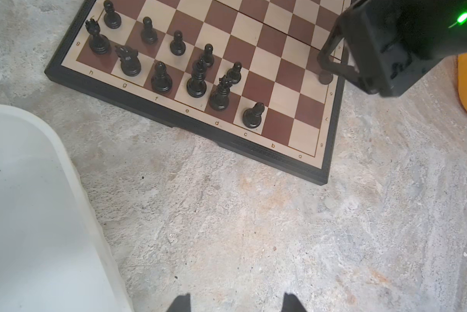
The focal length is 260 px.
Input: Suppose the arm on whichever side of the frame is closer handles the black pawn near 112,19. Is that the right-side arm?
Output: no
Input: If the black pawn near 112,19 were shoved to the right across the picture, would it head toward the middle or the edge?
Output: the middle
